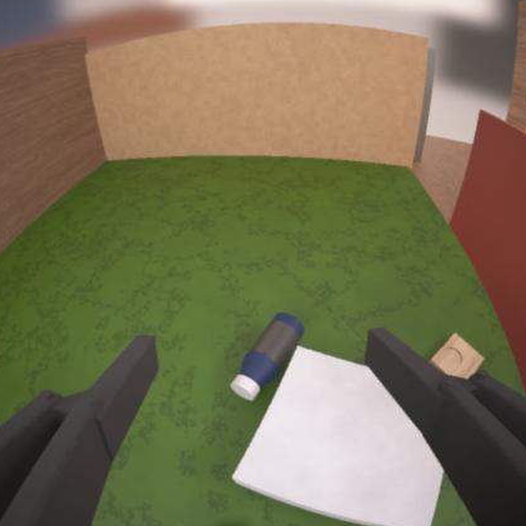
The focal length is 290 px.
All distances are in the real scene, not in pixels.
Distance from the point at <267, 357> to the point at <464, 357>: 27 cm
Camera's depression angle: 41 degrees
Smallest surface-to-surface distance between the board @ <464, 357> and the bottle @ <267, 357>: 17 cm
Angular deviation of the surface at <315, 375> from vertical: 90 degrees
